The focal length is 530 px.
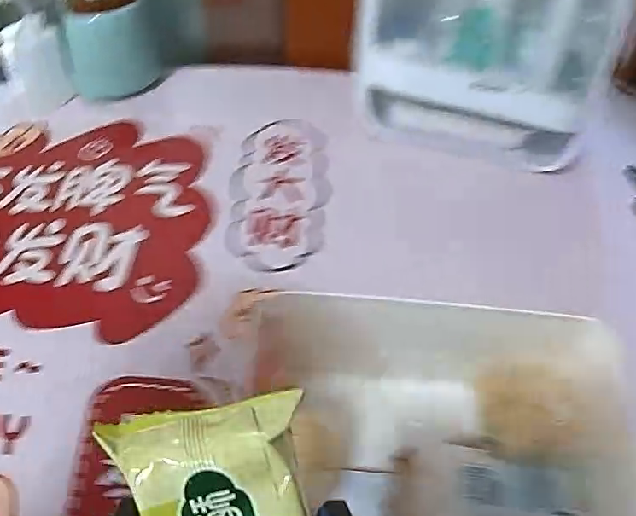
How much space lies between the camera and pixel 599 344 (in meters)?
0.309

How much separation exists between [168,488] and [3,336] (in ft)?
1.128

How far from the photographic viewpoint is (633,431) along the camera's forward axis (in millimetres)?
261

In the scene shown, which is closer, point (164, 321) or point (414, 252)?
point (164, 321)

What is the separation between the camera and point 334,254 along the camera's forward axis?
1.437 feet

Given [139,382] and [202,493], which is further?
[139,382]

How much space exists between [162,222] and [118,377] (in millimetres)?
159

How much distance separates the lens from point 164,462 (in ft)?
0.313

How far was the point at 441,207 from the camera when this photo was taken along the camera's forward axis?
492 mm

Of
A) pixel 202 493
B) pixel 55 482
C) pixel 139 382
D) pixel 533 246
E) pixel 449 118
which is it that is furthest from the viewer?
pixel 449 118

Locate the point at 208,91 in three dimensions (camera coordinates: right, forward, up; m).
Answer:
(-0.124, 0.608, 0.208)

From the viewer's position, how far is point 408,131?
1.786 feet

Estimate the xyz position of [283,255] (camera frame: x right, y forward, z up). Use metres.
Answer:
(-0.028, 0.433, 0.002)

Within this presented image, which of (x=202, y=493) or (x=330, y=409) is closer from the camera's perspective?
(x=202, y=493)

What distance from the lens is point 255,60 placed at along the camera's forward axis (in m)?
0.695

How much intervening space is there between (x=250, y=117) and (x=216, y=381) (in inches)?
13.01

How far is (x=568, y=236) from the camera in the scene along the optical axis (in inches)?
19.21

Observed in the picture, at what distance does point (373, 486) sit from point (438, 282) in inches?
7.33

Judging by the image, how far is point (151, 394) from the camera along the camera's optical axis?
0.338 metres

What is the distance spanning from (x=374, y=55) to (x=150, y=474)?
0.460 m

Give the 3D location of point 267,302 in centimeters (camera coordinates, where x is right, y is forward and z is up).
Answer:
(-2.9, 29.5, -2.5)

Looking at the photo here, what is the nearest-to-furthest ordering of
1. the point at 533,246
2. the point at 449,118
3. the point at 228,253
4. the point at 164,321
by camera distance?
the point at 164,321, the point at 228,253, the point at 533,246, the point at 449,118

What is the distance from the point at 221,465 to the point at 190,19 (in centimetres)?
69.2
